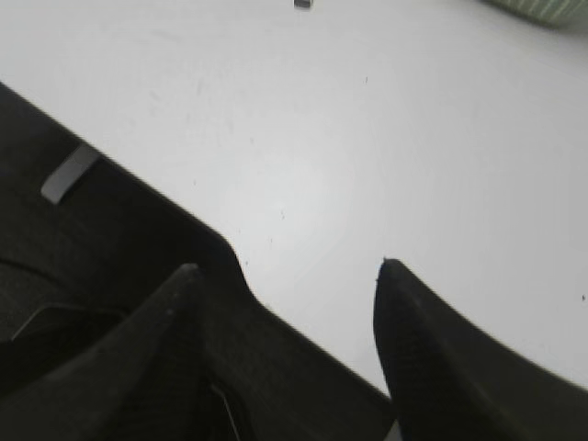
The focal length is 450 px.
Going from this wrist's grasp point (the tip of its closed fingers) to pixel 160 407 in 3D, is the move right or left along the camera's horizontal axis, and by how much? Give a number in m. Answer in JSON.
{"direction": "left", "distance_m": 0.024}

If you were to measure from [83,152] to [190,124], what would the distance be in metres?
0.998

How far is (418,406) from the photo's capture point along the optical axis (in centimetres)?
9.0

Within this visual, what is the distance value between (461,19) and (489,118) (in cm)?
10.7

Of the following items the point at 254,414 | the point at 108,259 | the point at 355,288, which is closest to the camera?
the point at 355,288

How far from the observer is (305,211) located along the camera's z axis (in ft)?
1.123

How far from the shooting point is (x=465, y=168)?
1.173 ft

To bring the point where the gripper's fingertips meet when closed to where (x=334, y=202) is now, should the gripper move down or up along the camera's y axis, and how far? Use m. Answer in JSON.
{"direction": "up", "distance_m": 0.026}

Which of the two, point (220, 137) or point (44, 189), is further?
point (44, 189)

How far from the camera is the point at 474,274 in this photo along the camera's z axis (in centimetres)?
32.4

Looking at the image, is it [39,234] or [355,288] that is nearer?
[355,288]

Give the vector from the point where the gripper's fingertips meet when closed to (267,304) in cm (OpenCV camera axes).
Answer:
(-1.8, 4.5, 19.3)

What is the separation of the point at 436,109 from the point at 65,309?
1.023 meters

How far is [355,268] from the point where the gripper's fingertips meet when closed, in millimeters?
209

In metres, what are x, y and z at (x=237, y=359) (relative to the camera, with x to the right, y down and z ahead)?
(-0.135, 0.362, 1.050)

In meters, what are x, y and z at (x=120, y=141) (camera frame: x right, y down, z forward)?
(-0.141, -0.050, 0.366)

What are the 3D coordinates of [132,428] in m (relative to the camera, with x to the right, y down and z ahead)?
(-0.025, 0.034, 0.069)

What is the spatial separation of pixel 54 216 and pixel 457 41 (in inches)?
43.17

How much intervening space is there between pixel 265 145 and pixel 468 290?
0.616 ft

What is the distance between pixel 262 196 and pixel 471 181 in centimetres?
16.4

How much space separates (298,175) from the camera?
0.355m

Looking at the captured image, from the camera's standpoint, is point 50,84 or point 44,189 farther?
point 44,189

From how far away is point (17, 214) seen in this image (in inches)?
46.27

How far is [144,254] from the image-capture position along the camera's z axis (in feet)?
3.712

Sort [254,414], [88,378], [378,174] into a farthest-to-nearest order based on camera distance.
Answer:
[254,414], [378,174], [88,378]

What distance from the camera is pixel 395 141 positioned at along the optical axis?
0.367 metres

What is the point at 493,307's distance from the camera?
314 millimetres
